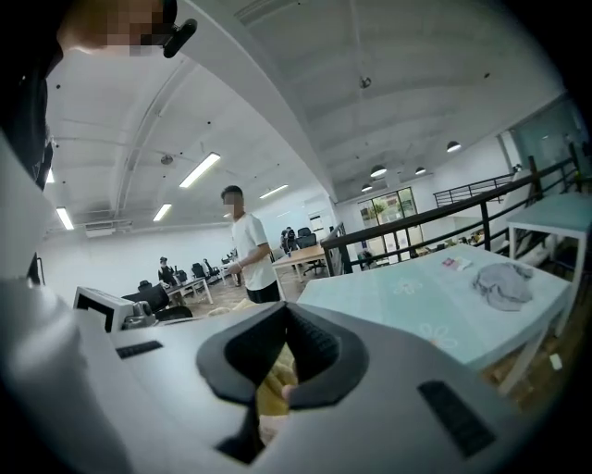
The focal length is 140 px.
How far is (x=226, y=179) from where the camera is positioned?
167.69 inches

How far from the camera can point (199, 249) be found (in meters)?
5.406

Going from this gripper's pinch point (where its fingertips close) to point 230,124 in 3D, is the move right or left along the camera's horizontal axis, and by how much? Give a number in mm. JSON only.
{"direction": "left", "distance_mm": 1148}

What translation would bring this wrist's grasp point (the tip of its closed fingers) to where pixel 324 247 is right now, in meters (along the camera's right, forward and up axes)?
(0.304, 1.039, -0.046)

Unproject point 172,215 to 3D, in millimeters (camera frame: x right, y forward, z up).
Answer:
(-4550, 4522, 811)

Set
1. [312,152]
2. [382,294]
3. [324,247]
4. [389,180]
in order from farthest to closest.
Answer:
[389,180], [312,152], [324,247], [382,294]

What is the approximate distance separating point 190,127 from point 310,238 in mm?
3392

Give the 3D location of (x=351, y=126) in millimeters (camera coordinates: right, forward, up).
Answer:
(1727, 3091, 3034)

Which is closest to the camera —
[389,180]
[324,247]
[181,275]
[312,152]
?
[324,247]

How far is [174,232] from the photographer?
470.2 cm

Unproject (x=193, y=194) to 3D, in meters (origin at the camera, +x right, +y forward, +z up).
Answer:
(-3.414, 4.365, 1.479)

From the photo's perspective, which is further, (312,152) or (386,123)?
(386,123)

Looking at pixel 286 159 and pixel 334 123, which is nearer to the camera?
pixel 334 123

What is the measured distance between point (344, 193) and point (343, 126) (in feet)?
11.796

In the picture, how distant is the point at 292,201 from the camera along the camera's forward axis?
5794mm

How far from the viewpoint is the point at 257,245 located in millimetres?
1165

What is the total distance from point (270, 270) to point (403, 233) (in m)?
8.326

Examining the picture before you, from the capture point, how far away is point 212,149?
2728mm

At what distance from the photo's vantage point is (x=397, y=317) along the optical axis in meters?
0.393

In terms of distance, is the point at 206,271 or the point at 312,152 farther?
the point at 206,271

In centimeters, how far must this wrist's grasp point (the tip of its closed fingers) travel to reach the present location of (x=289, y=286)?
318.1

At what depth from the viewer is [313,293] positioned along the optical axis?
2.829 feet

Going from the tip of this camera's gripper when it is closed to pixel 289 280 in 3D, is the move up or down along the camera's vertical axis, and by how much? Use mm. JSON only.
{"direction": "down", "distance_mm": 1100}

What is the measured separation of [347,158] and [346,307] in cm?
557.8

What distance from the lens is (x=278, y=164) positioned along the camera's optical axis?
447.0 cm

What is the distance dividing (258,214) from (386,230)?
18.995 ft

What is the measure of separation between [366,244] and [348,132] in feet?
19.433
